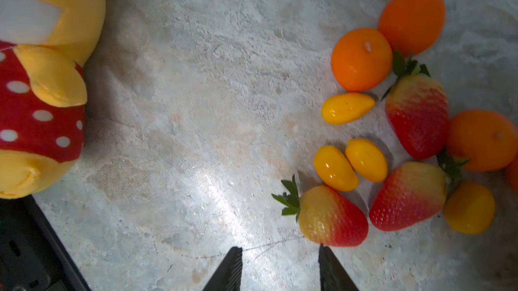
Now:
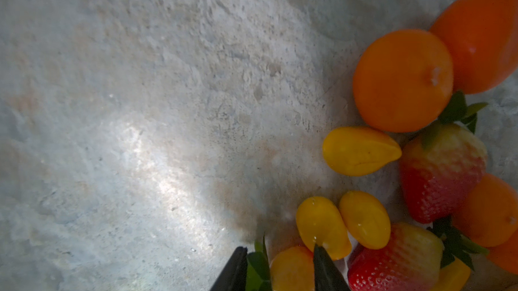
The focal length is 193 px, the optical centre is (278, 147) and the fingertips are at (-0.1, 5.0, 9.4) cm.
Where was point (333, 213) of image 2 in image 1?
[337, 154]
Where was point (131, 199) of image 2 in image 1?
[218, 161]
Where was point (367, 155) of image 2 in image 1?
[346, 106]
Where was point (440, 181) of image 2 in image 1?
[410, 113]
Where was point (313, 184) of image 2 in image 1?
[324, 142]
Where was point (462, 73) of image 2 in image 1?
[400, 41]
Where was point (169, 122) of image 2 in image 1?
[234, 115]
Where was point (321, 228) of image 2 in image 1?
[332, 168]
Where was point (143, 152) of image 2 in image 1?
[223, 133]
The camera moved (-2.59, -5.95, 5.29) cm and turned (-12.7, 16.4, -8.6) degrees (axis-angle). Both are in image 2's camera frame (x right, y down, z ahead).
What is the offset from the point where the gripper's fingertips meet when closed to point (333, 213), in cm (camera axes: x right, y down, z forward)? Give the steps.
Match in image 1: (337, 154)
Lens distortion: small
With the camera's turn undone = (337, 154) rotated by (12.7, -16.4, 8.6) degrees = (282, 116)
Parallax in y = 116 − 213 = -97 px
Pixels from centre = 116 − 147 = -31 px
Depth = (focal length × move down − pixels from centre × move ahead) ÷ parallax = (193 × (-5.95) − (-31) × 5.29) ÷ (-97) = (-1148.35 − (-163.99)) ÷ (-97) = -984.36 ÷ (-97) = 10.1 cm
Right of the camera ≈ 2.9 cm
Down from the camera ≈ 3.2 cm
Offset = (right, down, depth) − fingertips = (2.9, 3.2, 10.1) − (-0.1, 5.0, 9.4) = (3.0, -1.8, 0.7) cm
Would closing now pinch that exact spot? maybe
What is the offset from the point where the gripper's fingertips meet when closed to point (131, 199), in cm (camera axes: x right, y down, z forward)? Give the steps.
Match in image 1: (218, 161)
Lens distortion: small
With the camera's turn undone = (218, 161) rotated by (12.7, -16.4, 8.6) degrees = (150, 101)
Parallax in y = 101 − 199 = -98 px
Pixels from centre = 101 − 147 = -46 px
Depth = (focal length × move down − pixels from centre × move ahead) ÷ parallax = (193 × (-5.95) − (-46) × 5.29) ÷ (-98) = (-1148.35 − (-243.34)) ÷ (-98) = -905.01 ÷ (-98) = 9.2 cm
Right of the camera ≈ -7.1 cm
Down from the camera ≈ 2.3 cm
Offset = (right, down, depth) − fingertips = (-7.1, 2.3, 9.2) − (-0.1, 5.0, 9.4) = (-7.0, -2.7, -0.2) cm
Would closing now pinch that exact spot? no
